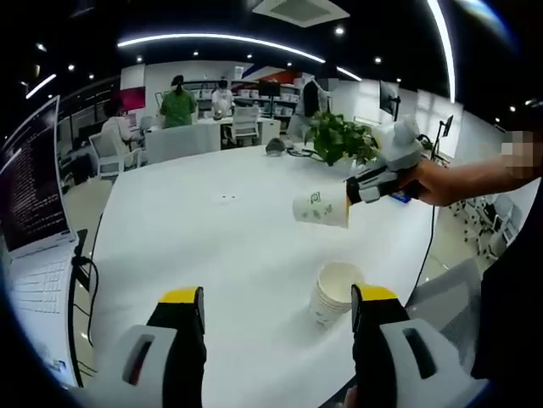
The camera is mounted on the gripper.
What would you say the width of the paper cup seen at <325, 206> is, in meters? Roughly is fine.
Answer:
0.05 m
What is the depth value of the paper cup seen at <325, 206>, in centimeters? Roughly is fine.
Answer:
26 cm
